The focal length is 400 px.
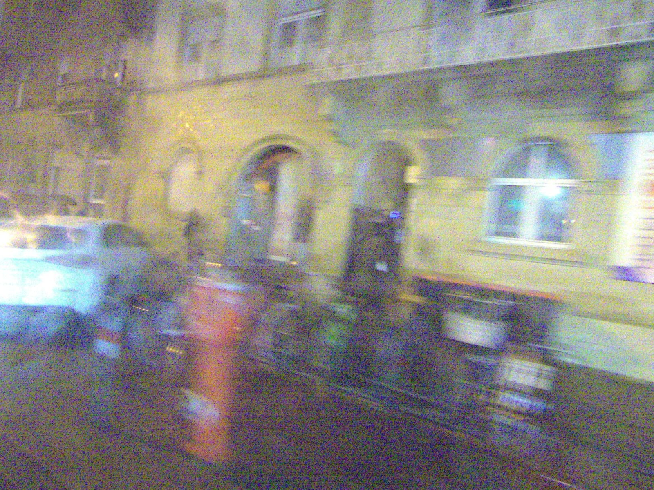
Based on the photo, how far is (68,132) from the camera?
14.1m

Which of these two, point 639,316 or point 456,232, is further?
point 456,232

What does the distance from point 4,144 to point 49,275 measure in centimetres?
1838

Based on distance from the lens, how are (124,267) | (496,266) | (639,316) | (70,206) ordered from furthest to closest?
1. (70,206)
2. (496,266)
3. (639,316)
4. (124,267)

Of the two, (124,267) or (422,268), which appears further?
(422,268)

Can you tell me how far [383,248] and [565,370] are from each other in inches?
137

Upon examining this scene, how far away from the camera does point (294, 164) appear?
33.7 feet

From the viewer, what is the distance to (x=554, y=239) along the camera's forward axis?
284 inches

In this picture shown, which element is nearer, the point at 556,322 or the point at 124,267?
the point at 124,267

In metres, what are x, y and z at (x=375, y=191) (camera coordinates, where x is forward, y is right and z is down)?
(9.96, 1.18, -1.27)

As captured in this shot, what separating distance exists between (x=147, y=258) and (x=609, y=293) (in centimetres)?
765

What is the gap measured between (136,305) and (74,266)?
2.41 metres

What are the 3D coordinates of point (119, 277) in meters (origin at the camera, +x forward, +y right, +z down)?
(5.67, -2.99, 0.45)

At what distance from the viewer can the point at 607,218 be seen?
6.57m

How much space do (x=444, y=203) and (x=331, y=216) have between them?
2488mm

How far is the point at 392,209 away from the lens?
426 inches

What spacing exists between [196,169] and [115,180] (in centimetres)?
375

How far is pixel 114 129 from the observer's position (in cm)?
1316

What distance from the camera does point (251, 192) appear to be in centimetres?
1145

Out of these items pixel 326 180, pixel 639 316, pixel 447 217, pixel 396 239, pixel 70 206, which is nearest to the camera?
pixel 639 316

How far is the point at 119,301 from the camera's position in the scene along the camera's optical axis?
5852 millimetres

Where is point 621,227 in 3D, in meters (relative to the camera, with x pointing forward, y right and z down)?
(6.46, 4.57, -0.26)

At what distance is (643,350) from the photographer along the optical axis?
20.4ft
